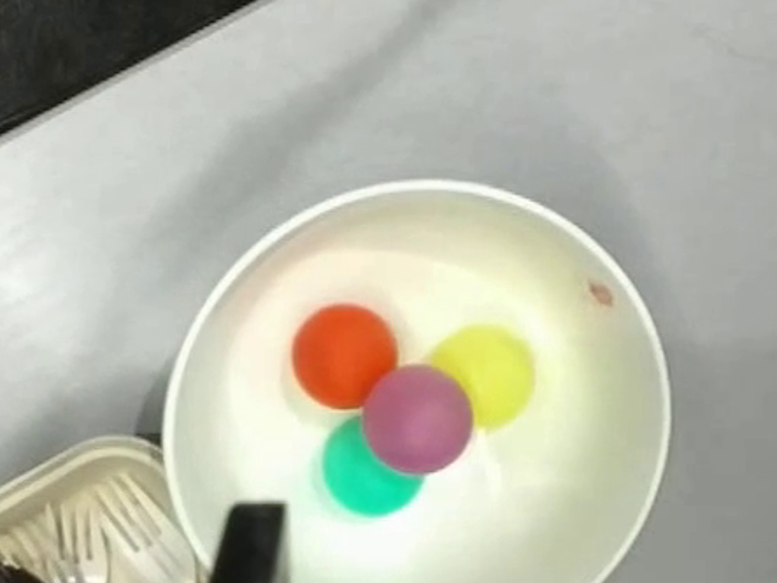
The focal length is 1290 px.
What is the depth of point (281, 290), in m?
0.482
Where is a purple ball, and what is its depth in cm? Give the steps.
Pixel: (420, 417)
Opposite edges: (389, 468), (445, 374)
Size in the image = sqrt((445 - 389)**2 + (468 - 374)**2) = 109 px
Physical size ~ 4.0 cm
Distance from the camera = focal length * physical size / size in the image = 1290 * 4.0 / 109 = 47.3 cm
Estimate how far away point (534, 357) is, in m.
0.504
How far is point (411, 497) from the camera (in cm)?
50.1
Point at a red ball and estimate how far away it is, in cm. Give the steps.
Pixel: (341, 353)
Opposite edges: (306, 394), (376, 313)
Size in the image = sqrt((376 - 306)**2 + (394 - 313)**2) = 107 px
Physical size ~ 4.1 cm
Distance from the camera = focal length * physical size / size in the image = 1290 * 4.1 / 107 = 49.4 cm
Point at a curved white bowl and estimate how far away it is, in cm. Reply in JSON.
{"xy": [553, 555], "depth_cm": 48.7}
